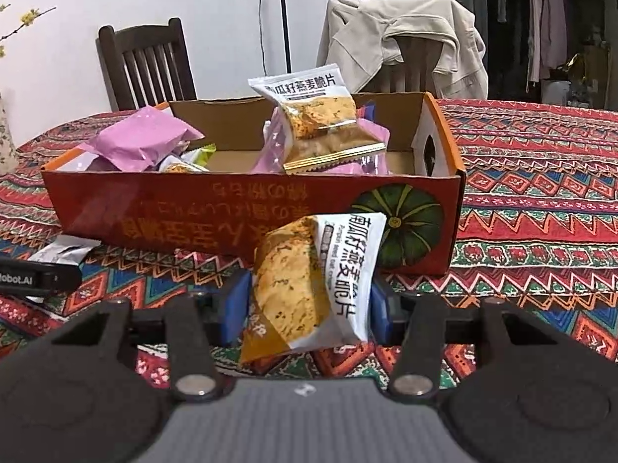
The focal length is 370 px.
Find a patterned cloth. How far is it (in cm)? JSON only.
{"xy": [577, 226], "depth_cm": 24.1}
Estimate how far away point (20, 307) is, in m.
0.201
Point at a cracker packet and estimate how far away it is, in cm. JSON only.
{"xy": [315, 264], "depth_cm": 12.5}
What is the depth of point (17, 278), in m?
0.157
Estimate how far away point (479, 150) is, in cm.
40.2
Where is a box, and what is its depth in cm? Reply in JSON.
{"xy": [218, 213], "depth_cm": 22.7}
